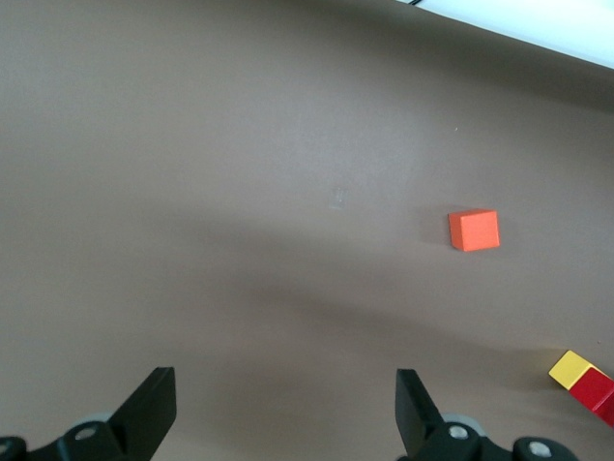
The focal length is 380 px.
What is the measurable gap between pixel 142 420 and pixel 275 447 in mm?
561

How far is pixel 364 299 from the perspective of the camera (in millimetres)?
566

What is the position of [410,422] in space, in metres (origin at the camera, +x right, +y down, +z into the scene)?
(0.036, 0.066, 0.128)

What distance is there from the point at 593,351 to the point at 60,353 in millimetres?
833

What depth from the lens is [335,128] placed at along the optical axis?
0.538m

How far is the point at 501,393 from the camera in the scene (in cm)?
57.7

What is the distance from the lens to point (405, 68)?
1.726 ft

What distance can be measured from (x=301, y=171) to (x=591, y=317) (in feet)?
1.612

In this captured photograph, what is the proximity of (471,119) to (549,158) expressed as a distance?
0.128 meters

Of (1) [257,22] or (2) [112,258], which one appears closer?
(1) [257,22]

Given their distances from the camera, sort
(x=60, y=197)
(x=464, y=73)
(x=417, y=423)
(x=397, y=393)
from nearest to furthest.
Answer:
(x=417, y=423) < (x=397, y=393) < (x=464, y=73) < (x=60, y=197)

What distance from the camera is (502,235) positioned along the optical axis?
54.9 centimetres

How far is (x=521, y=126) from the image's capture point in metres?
0.530

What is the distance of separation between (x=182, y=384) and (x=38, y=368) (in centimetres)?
23.3

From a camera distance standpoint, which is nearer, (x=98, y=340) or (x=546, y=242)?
(x=546, y=242)

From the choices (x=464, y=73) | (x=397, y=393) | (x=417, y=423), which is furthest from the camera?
(x=464, y=73)

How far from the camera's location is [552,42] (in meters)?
0.515

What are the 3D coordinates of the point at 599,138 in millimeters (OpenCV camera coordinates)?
(418, -131, 529)

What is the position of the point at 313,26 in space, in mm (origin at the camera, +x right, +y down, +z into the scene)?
(10, -284, 523)

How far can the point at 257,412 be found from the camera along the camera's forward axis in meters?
0.593

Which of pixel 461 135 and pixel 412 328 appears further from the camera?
pixel 412 328

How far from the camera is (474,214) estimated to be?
1.646 feet

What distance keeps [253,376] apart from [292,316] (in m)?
0.117
